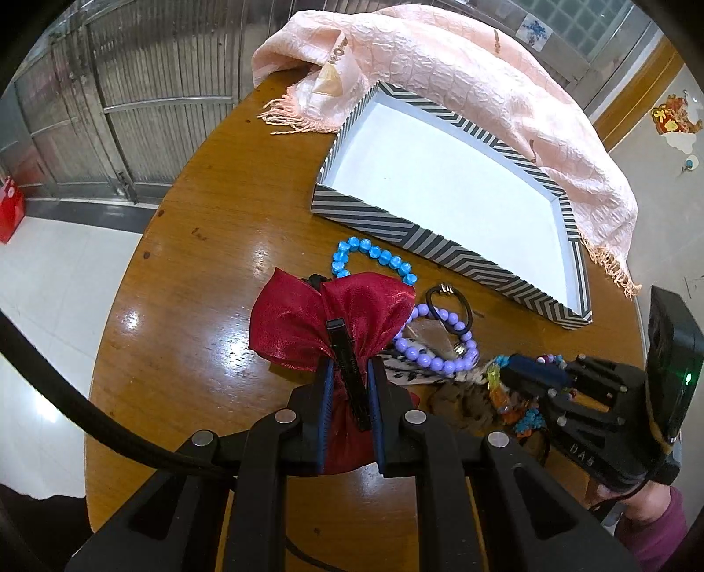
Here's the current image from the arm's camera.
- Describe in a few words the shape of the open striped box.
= A shallow rectangle
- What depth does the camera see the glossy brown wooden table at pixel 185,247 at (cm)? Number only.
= 17.9
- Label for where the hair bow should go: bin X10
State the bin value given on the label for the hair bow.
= The hair bow should go in bin X10.
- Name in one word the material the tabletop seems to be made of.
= Wood
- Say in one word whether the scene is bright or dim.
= Bright
